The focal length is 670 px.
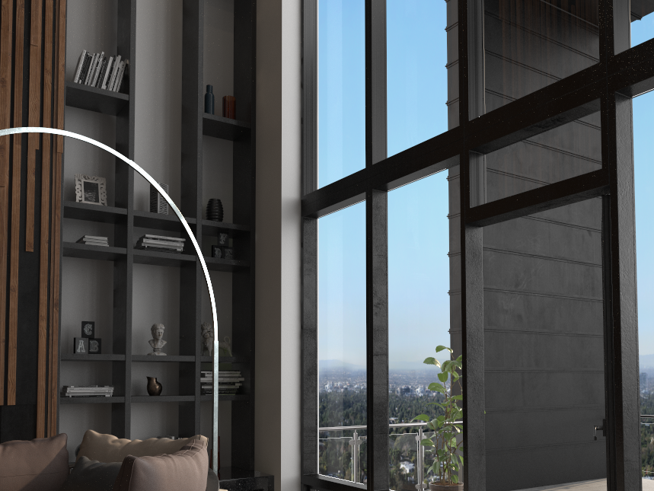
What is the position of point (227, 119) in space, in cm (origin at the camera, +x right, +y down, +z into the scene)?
(-77, -95, 535)

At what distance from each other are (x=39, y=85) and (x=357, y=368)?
8.95 ft

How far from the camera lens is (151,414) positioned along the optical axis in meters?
4.93

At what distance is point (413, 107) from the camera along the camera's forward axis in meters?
4.23

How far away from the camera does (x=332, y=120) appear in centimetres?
502

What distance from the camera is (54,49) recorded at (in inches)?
180

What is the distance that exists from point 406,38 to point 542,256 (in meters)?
3.81

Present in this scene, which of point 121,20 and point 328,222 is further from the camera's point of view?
point 121,20

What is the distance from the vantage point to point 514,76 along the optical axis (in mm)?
3555

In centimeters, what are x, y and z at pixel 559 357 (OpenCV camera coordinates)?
(261, 124, 731)

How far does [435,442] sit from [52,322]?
98.4 inches

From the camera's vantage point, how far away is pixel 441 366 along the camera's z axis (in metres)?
3.73

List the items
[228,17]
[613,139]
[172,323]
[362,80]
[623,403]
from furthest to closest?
1. [228,17]
2. [172,323]
3. [362,80]
4. [613,139]
5. [623,403]

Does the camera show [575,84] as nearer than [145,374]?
Yes

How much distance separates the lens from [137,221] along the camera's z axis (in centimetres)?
499

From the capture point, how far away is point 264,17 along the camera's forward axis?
5522 millimetres

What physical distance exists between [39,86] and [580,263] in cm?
589

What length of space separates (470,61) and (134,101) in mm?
2467

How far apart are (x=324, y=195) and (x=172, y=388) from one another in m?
1.88

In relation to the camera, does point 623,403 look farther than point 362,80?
No

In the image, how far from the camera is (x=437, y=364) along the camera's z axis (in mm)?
3760

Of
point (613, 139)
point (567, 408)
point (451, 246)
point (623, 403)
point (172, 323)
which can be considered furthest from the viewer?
point (567, 408)

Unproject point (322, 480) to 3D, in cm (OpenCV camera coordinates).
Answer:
(-3, 162, 443)
